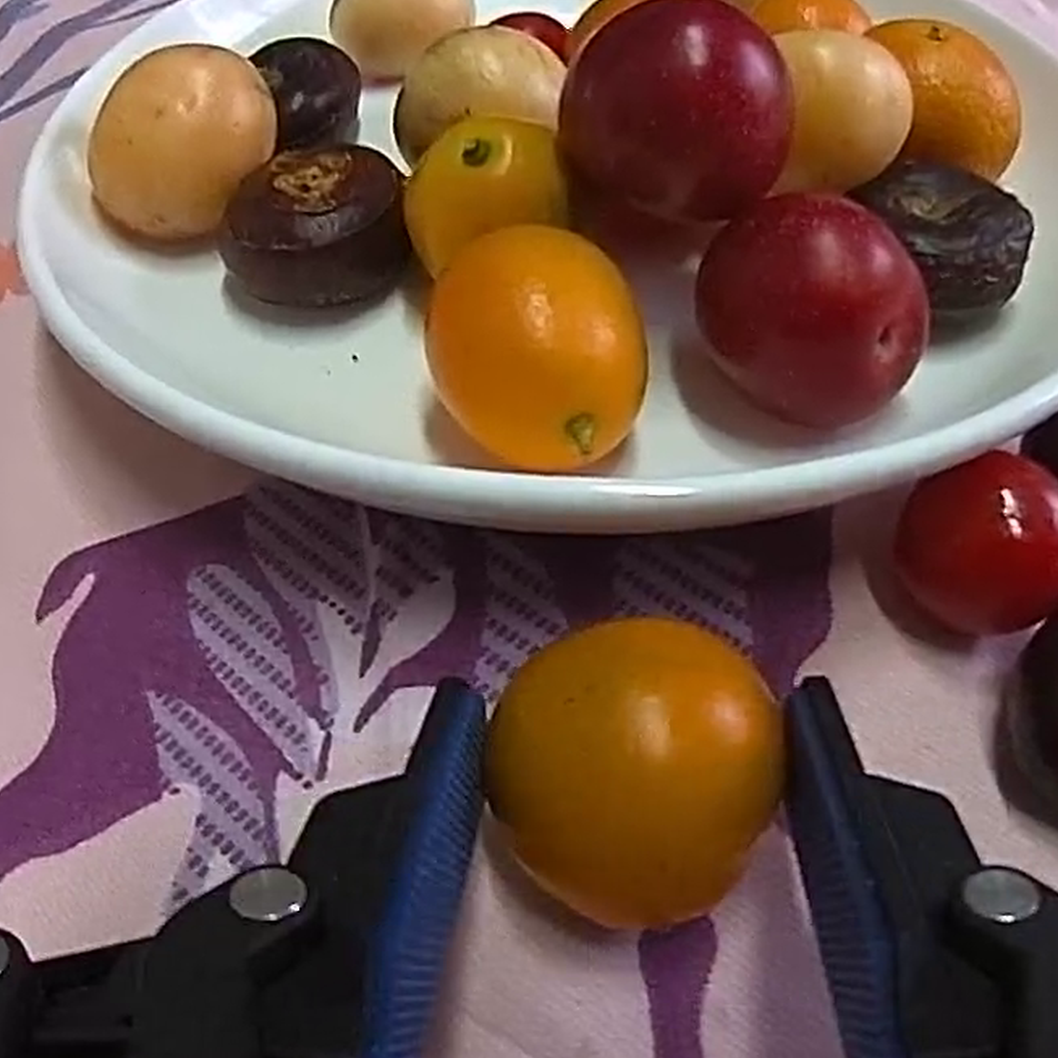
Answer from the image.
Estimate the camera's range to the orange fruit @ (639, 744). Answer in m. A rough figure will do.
About 0.11 m.

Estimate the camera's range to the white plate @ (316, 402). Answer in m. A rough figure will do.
About 0.17 m.

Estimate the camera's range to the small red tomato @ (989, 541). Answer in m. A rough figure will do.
About 0.14 m.

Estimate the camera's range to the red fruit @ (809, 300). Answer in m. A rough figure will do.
About 0.15 m.

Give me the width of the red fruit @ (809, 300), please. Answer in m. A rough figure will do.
Close to 0.04 m.

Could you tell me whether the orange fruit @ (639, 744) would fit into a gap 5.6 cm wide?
Yes.

